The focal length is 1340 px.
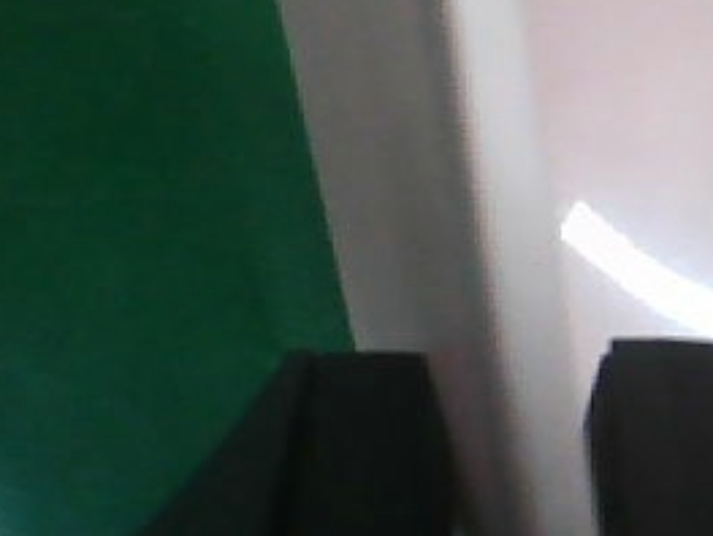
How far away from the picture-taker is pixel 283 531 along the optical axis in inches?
3.55

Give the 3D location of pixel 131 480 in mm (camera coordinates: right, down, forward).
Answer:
(-55, 52, 356)

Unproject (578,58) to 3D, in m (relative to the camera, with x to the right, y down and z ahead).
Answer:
(0.035, -0.032, 0.205)

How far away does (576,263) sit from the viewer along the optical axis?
0.674ft

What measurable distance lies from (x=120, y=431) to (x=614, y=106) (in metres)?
0.196

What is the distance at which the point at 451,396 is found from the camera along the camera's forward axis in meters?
0.104

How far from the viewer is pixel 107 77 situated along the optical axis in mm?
389

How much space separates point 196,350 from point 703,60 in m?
0.199

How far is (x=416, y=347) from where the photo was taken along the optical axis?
0.128 m

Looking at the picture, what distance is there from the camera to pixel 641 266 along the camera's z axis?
20.1 centimetres

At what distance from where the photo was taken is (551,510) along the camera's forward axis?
0.095 meters

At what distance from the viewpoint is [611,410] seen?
0.094 m

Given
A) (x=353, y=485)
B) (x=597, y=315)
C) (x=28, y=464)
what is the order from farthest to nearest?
(x=28, y=464) > (x=597, y=315) > (x=353, y=485)

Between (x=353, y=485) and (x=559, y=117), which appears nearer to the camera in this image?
(x=353, y=485)

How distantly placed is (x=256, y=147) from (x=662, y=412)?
0.299 metres

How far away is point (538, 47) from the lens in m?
0.207

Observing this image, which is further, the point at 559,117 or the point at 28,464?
the point at 28,464

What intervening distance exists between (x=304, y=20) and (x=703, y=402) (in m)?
0.103

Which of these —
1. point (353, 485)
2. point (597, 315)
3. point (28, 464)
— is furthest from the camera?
point (28, 464)

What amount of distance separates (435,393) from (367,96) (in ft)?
0.153

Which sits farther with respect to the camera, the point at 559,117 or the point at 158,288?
the point at 158,288

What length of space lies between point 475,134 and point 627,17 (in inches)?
4.48

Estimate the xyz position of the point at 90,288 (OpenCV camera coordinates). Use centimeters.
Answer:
(-7.0, 0.5, 37.1)
